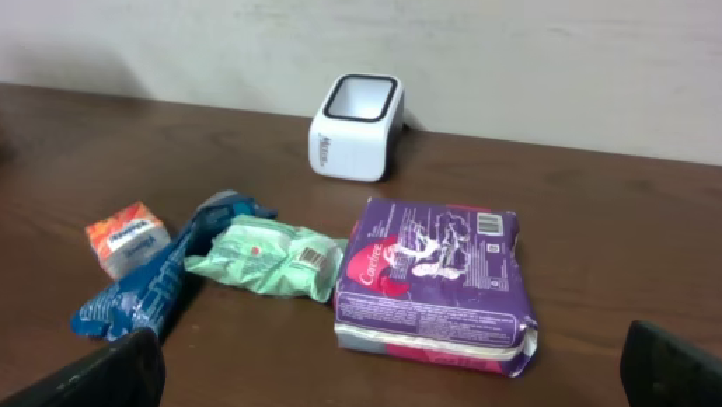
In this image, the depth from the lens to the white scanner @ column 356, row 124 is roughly 18.8 inches.
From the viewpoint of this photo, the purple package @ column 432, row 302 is 10.6 inches away.
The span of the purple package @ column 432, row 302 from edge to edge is 4.5 inches.
